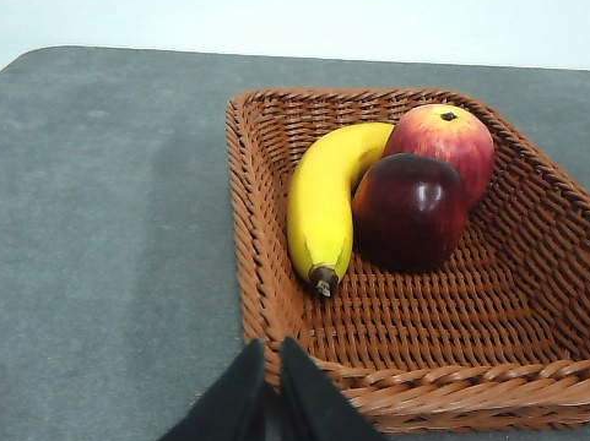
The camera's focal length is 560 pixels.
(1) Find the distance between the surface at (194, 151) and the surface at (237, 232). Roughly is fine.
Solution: 22 cm
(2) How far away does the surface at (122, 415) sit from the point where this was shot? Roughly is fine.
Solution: 24 cm
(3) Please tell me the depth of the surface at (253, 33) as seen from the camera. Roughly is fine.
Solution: 68 cm
